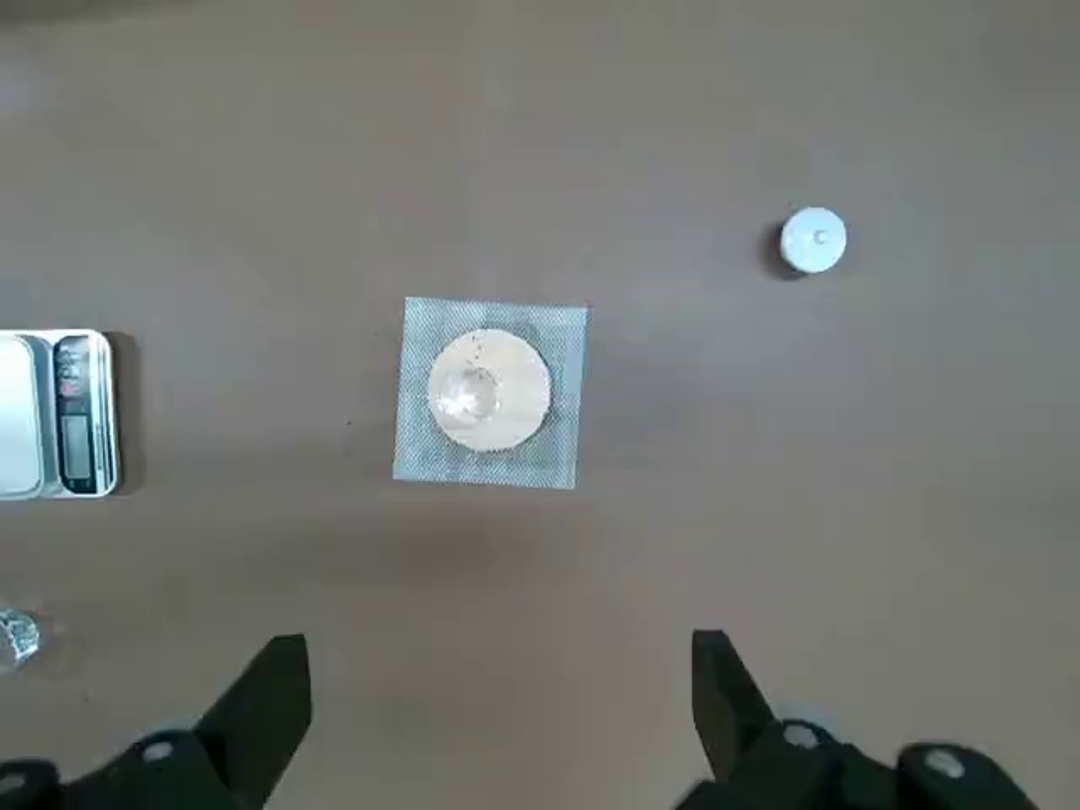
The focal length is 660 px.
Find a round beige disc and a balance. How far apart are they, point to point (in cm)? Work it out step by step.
Round beige disc: pixel (490, 383), depth ≈ 44.0 cm
Balance: pixel (58, 404), depth ≈ 56.8 cm
Difference across the image ≈ 39.0 cm
Depth difference = 56.8 − 44.0 = 12.8 cm
Distance = √(difference across the image² + depth difference²) = √(39.0² + 12.8²) = 41.0 cm
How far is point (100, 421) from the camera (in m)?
0.57
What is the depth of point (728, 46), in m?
0.55
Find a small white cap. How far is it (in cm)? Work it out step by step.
Location: (815, 235)
Edge pixels: (782, 240), (846, 240)
Apparent size = 846 − 782 = 64 px
Physical size ≈ 5.1 cm
Depth = focal length × physical size / apparent size = 660 × 5.1 / 64 = 52.6 cm
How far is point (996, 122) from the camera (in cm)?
54.3
